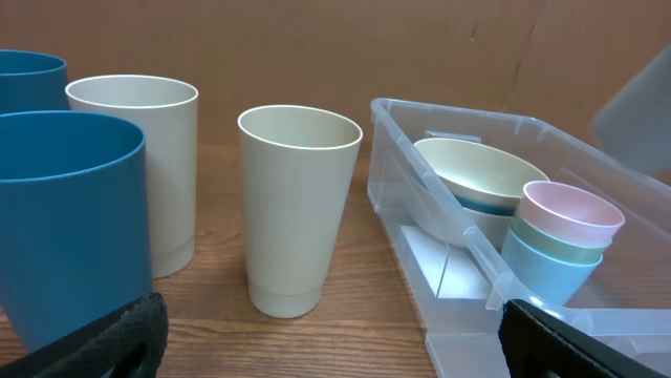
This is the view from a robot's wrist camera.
Of the bowl at (574, 253) and the container at (462, 279), which do my fingertips lie closer to? Answer: the container
Along the approach direction, how far is the pink cup past the fingertips? Answer: 19.1cm
is the pink cup more right than the gripper fingers
Answer yes or no. Answer: yes
